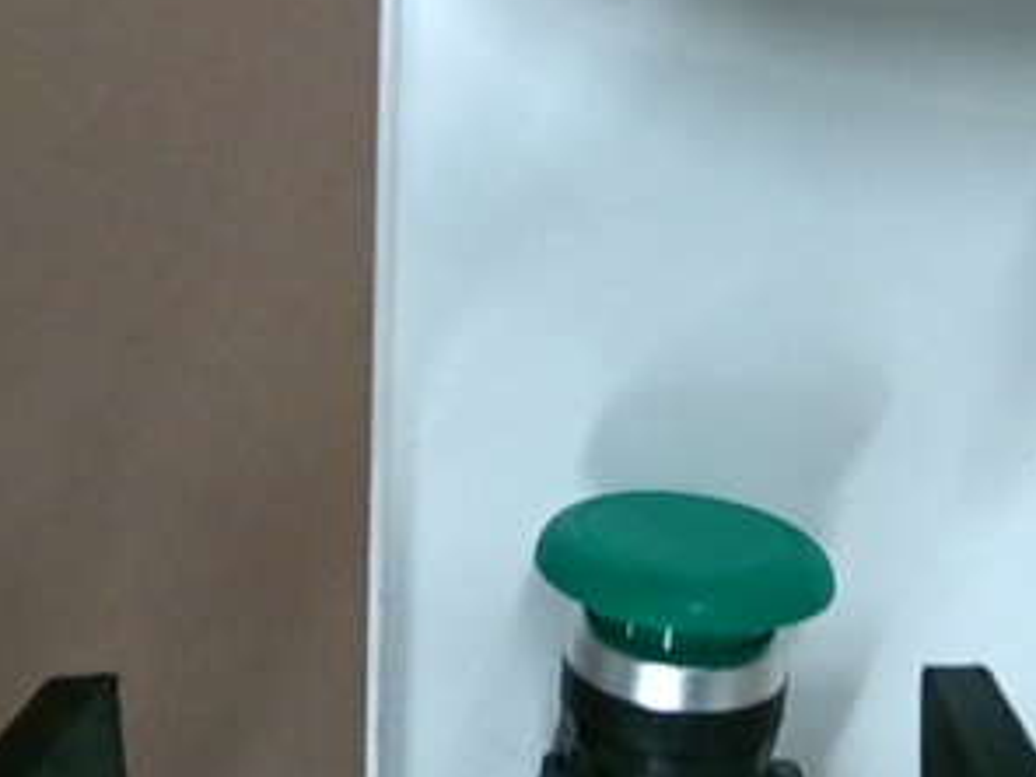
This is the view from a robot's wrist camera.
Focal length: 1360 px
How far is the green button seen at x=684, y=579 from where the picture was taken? 16 centimetres.
